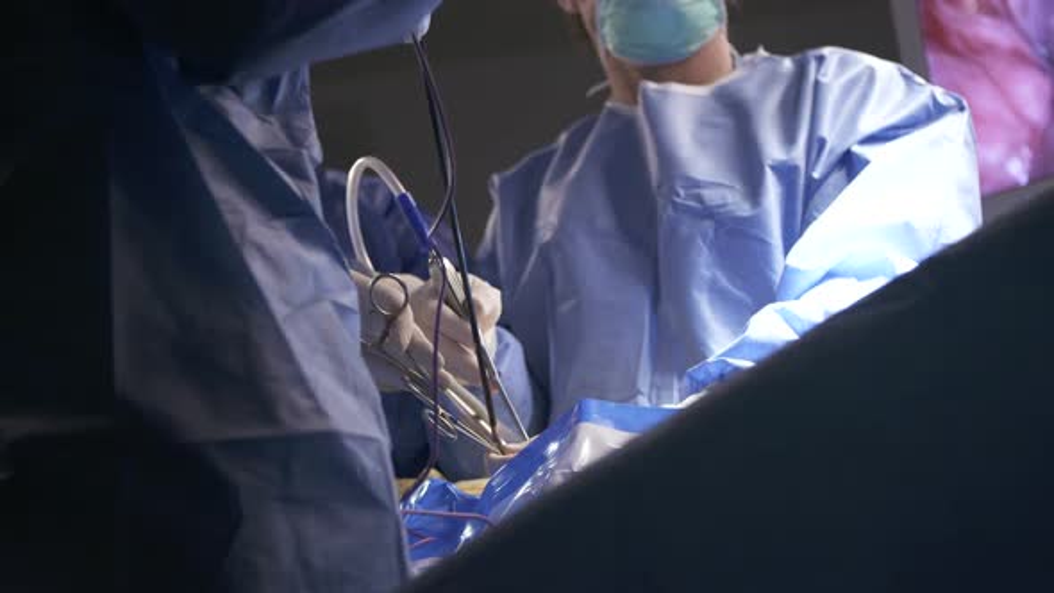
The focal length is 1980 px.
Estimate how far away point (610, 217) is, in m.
2.263
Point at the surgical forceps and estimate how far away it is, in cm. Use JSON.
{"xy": [422, 377], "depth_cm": 180.4}
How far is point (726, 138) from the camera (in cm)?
221.0
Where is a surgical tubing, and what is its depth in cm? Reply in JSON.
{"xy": [354, 202], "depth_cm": 180.2}
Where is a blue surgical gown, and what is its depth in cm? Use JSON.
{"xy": [722, 220], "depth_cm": 213.0}
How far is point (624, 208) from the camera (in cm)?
227.2
